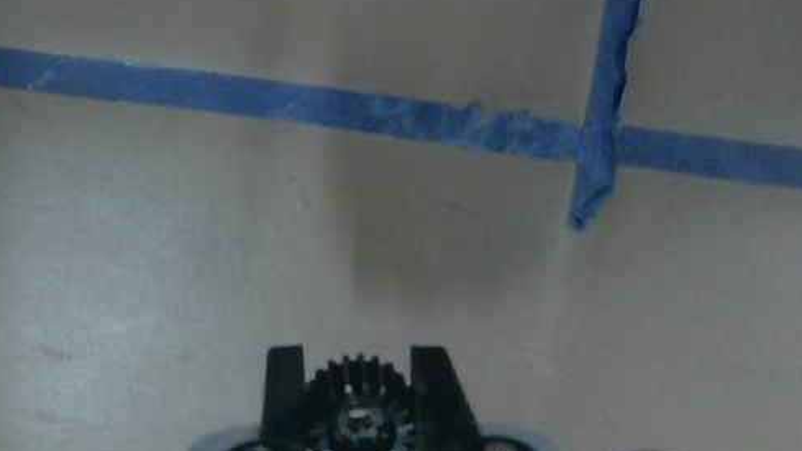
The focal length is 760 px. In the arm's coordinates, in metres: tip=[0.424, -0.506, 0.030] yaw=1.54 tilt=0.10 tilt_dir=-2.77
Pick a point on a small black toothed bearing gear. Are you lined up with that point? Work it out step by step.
Small black toothed bearing gear: at (359, 435)
Spot straight below the gripper: (356, 394)
Gap right in the image ~ 0.000 m
Gap up in the image ~ -0.005 m
Image right, in the arm's axes = (cos(yaw), sin(yaw)) = (cos(1.54), sin(1.54)) = (0.031, 1.000)
Image up, in the arm's axes = (-sin(yaw), cos(yaw)) = (-1.000, 0.031)
Move = gap right * image right + gap up * image up = 0.000 * (0.031, 1.000) + (-0.005) * (-1.000, 0.031) = (0.005, 0.000) m
New position = tip + move = (0.424, -0.506) + (0.005, 0.000) = (0.429, -0.506) m
Distance to move = sqrt(0.005**2 + 0.000**2) = 0.005 m
Lined up (within 0.02 m)? 0.005 < 0.02, so yes
